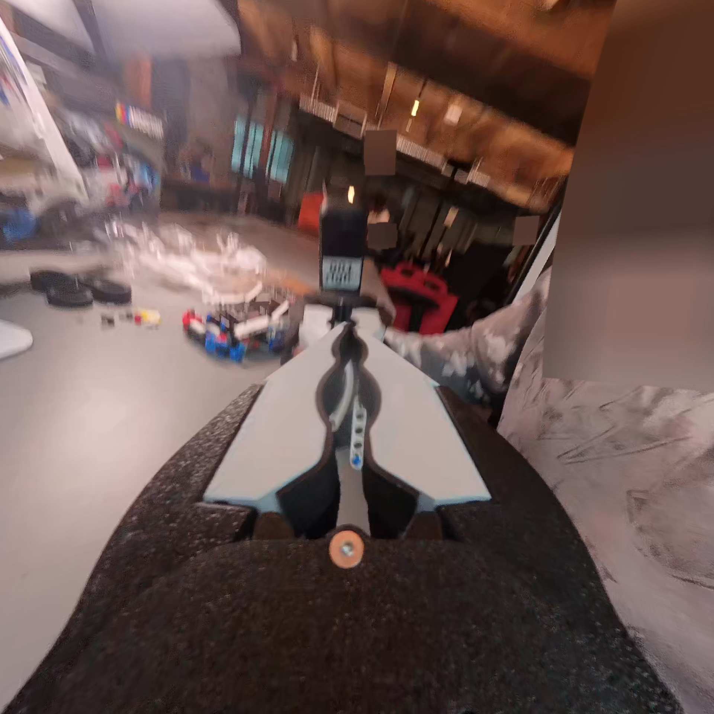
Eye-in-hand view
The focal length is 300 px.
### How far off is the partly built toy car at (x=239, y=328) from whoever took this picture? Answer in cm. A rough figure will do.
~40 cm.

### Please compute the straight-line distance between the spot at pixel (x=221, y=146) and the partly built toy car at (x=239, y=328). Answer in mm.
~3822 mm.

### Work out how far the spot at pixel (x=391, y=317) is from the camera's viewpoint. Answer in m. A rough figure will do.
~0.27 m.

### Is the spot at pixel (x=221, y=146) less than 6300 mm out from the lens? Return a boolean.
True

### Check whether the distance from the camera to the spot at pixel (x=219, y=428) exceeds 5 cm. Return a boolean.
True

